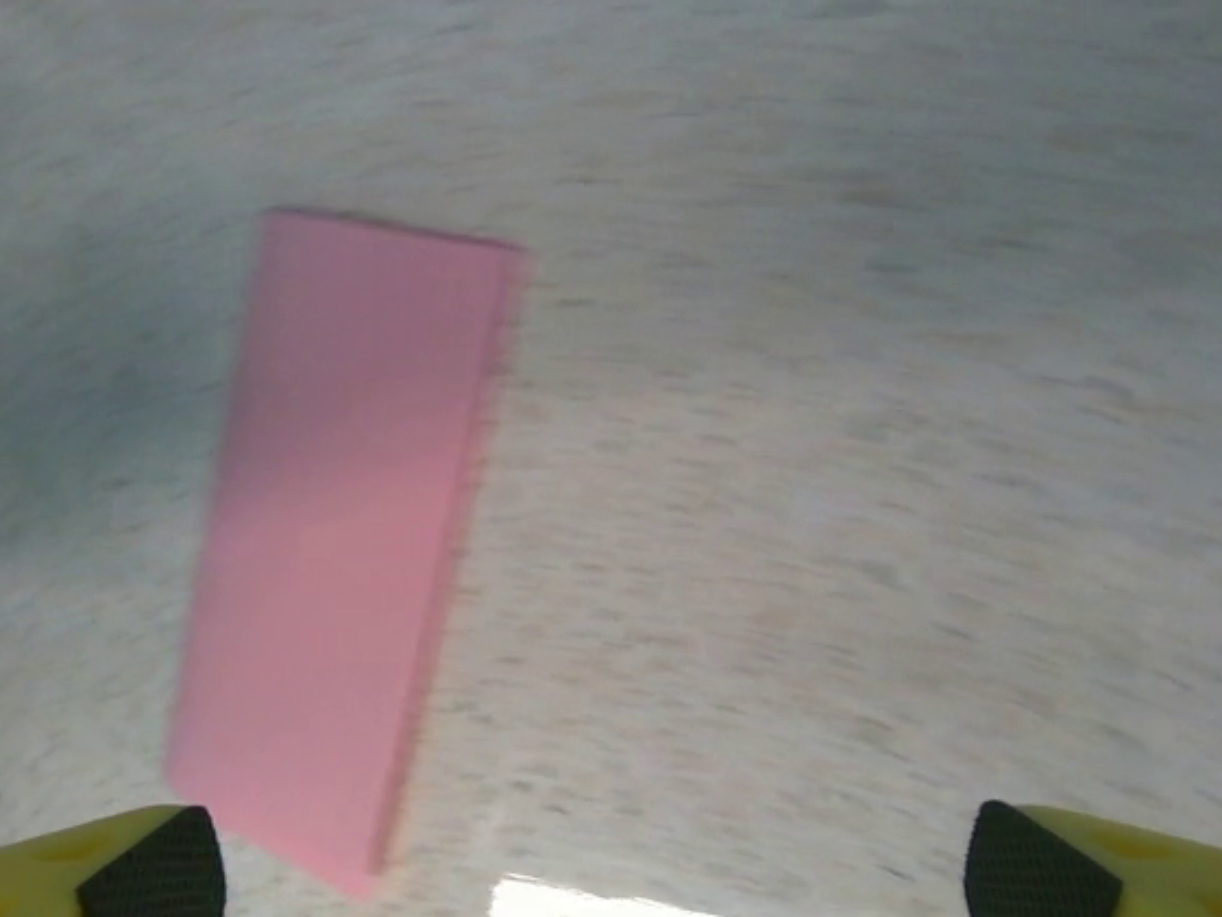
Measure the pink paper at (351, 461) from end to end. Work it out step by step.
Actual size ≈ 19.5 cm
Edge pixels: (278, 851), (395, 230)
Size in the image = √((395 - 278)² + (851 - 230)²) = 632 px
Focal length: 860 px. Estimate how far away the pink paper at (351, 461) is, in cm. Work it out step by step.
Depth = focal length × actual size / size in the image = 860 × 19.5 / 632 = 26.5 cm
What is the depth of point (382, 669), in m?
0.251
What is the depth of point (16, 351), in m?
0.323
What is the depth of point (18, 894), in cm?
7.0
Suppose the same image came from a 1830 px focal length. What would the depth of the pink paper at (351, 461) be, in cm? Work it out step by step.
Depth = focal length × actual size / size in the image = 1830 × 19.5 / 632 = 56.5 cm
